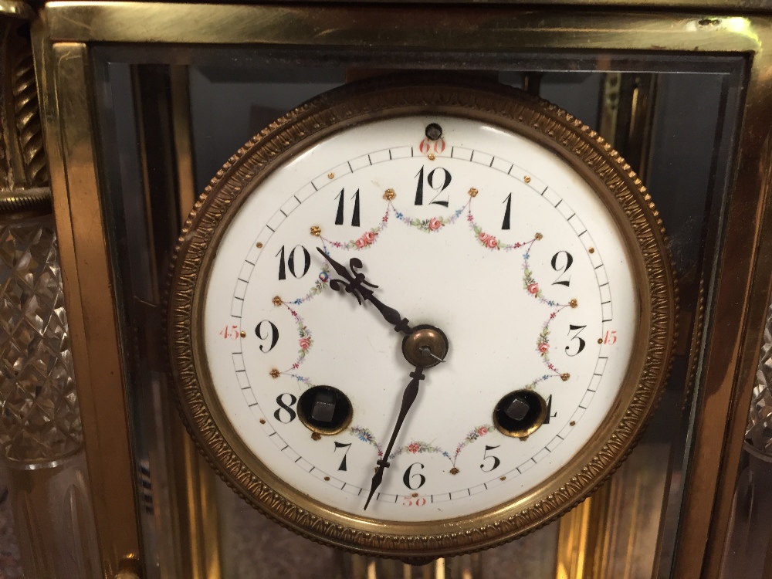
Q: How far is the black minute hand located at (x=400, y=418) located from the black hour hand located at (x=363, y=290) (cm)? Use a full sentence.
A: From the black minute hand located at (x=400, y=418) to the black hour hand located at (x=363, y=290) it is 3.2cm.
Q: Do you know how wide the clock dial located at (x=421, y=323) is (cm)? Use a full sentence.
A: A grasp on the clock dial located at (x=421, y=323) requires a jaw opening of about 11.5cm.
